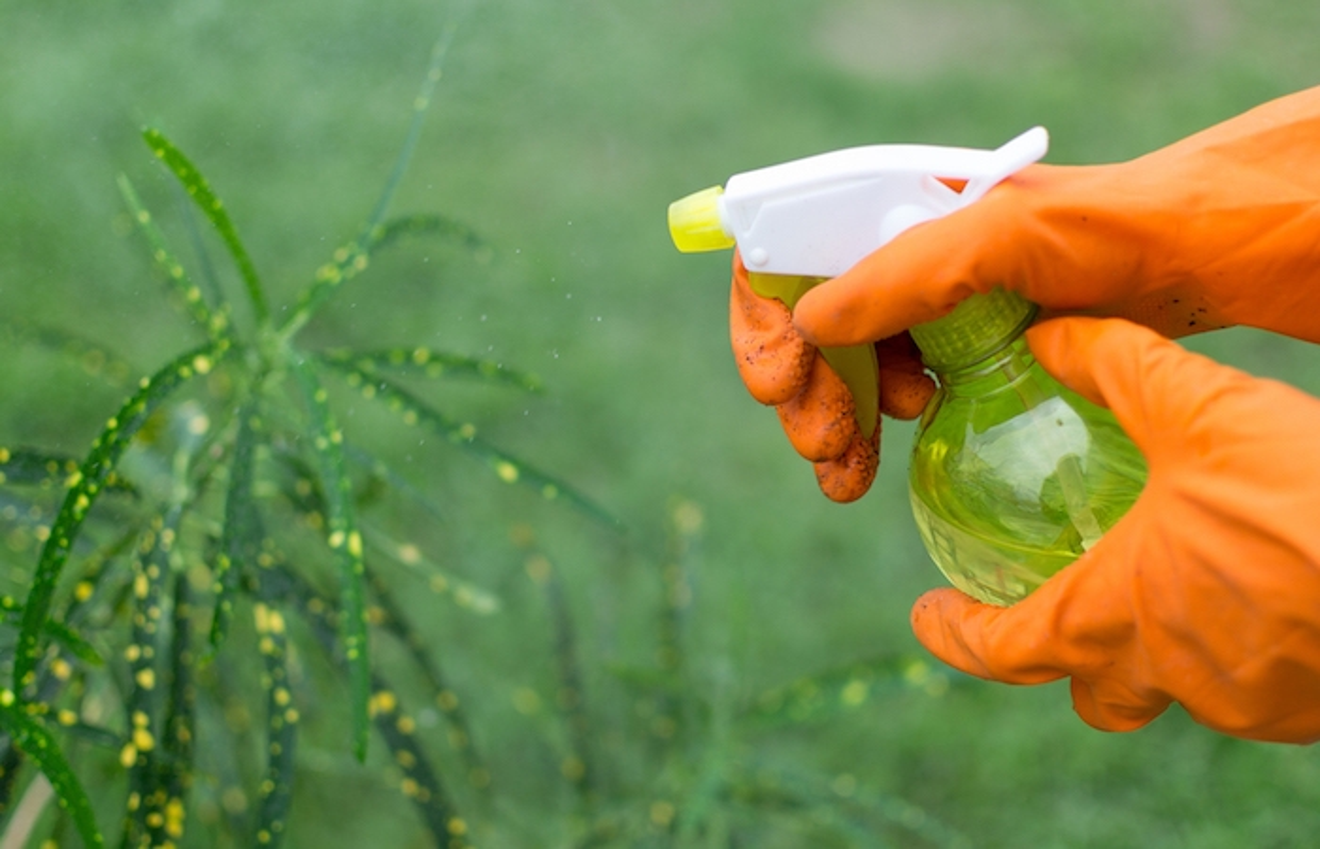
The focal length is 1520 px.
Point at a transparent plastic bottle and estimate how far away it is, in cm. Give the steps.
Position in the image: (1011, 455)
Edges: (973, 297), (1038, 583)
Size in the image = √((1038 - 973)² + (583 - 297)²) = 293 px
Physical size ≈ 7.9 cm
Distance = focal length × physical size / size in the image = 1520 × 7.9 / 293 = 41.0 cm
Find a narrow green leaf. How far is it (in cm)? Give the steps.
Position in the image: (342, 544)
Edges: (304, 359), (364, 755)
Size in the image = √((364 - 304)² + (755 - 359)²) = 401 px
Physical size ≈ 12.5 cm
Distance = focal length × physical size / size in the image = 1520 × 12.5 / 401 = 47.4 cm
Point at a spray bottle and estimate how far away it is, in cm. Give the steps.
Position in the image: (990, 383)
Edges: (798, 161), (1077, 553)
Size in the image = √((1077 - 798)² + (553 - 161)²) = 481 px
Physical size ≈ 12.8 cm
Distance = focal length × physical size / size in the image = 1520 × 12.8 / 481 = 40.4 cm
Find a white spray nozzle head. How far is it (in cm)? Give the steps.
Position in the image: (843, 202)
Edges: (674, 240), (1043, 153)
Size in the image = √((1043 - 674)² + (240 - 153)²) = 379 px
Physical size ≈ 9.9 cm
Distance = focal length × physical size / size in the image = 1520 × 9.9 / 379 = 39.7 cm
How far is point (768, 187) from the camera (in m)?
0.39
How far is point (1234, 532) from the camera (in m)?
0.35
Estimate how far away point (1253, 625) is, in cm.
35.3
